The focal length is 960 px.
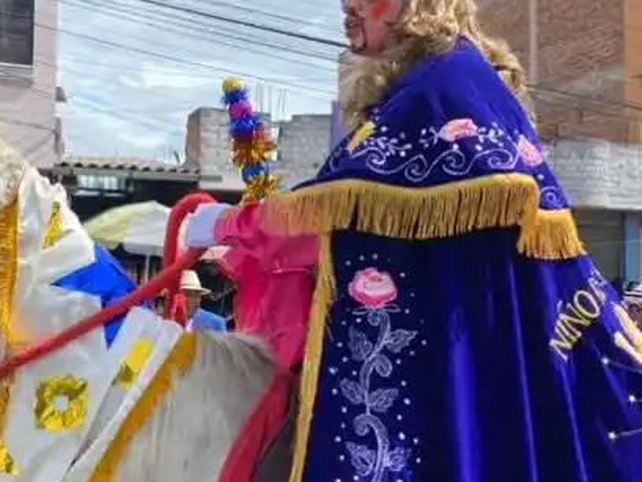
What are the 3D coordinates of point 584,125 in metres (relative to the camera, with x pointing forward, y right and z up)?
(21.44, 5.72, 2.54)

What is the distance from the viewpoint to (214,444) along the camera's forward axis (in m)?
2.24

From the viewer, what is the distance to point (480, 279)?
2025 millimetres

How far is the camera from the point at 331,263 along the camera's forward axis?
6.68 feet

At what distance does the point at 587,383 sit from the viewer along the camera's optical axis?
83.6 inches

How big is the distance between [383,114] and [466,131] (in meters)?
0.18

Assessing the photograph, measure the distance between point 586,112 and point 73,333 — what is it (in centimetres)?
2029

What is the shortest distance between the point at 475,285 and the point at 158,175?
15.1 metres

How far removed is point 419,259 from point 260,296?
682 mm

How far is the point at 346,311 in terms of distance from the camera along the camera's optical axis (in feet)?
6.65

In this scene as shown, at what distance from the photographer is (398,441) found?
2000 millimetres

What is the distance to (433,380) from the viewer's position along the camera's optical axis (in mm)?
2004

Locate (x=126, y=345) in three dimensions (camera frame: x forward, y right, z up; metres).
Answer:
(2.35, -0.48, -0.26)

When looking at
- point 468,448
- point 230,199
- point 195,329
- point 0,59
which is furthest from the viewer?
point 230,199

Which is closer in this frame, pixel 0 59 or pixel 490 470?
pixel 490 470

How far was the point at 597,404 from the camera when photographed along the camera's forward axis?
2122 mm

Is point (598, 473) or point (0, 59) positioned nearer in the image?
point (598, 473)

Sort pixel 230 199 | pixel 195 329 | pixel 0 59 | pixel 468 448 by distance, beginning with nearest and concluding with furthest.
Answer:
1. pixel 468 448
2. pixel 195 329
3. pixel 0 59
4. pixel 230 199

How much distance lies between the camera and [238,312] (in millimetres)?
2739

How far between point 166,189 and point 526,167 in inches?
609

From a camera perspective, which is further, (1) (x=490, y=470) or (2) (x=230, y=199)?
(2) (x=230, y=199)

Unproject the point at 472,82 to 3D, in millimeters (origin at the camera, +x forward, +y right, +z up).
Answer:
(2053, 319, 335)

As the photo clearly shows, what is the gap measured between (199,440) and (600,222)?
1929 cm
